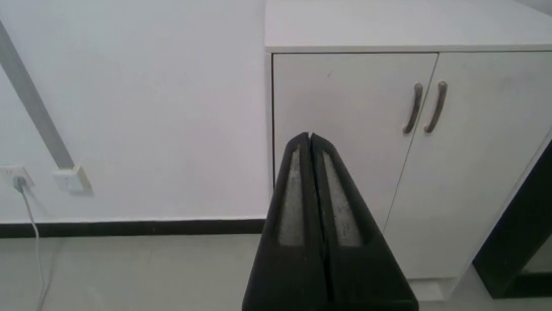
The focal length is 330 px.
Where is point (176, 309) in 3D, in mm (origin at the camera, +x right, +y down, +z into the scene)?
(-289, 449, 966)

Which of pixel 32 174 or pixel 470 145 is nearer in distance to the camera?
pixel 470 145

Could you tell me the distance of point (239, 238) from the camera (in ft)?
3.725

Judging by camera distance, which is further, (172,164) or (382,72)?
(172,164)

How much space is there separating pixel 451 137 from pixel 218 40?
0.514 meters

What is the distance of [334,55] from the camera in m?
0.469

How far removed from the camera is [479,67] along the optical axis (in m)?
0.494

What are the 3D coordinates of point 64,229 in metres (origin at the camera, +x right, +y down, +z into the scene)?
(-0.705, 0.247, 1.115)

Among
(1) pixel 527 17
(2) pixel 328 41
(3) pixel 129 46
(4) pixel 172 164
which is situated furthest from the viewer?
(4) pixel 172 164

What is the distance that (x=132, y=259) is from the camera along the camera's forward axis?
1.080 m

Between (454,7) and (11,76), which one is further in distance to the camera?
(11,76)

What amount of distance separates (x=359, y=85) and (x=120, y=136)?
0.668 metres

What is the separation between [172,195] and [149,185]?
0.075 meters

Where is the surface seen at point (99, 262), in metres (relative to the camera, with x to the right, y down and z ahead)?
(-0.568, 0.347, 1.075)

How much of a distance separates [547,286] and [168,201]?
1.202 metres

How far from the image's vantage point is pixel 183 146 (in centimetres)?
92.0

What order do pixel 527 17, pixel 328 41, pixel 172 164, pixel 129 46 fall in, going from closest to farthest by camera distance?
1. pixel 328 41
2. pixel 527 17
3. pixel 129 46
4. pixel 172 164

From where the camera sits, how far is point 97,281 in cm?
103.2

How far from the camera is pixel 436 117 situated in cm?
53.9

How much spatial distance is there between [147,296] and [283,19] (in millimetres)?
877

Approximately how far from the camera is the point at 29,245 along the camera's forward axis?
1.118 meters

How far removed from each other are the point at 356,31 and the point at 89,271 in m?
1.056

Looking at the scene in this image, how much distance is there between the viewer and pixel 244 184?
102.4cm
